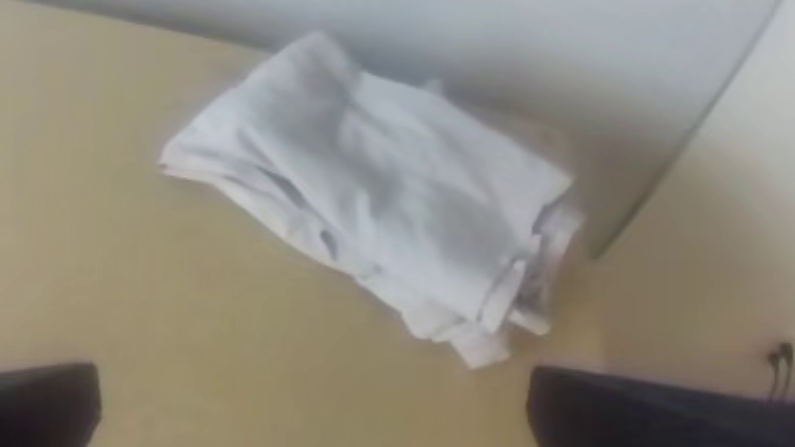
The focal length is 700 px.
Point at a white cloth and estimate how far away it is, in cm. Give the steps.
Position in the image: (410, 196)
Endpoints: (234, 86), (547, 290)
Apparent size = sqrt((547 - 234)^2 + (290 - 86)^2) = 374 px
True size ≈ 26.5 cm
Distance from the camera = focal length * true size / apparent size = 700 * 26.5 / 374 = 49.6 cm
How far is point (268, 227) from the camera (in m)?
0.486
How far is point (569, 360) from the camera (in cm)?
46.2
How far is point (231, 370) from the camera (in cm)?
41.1
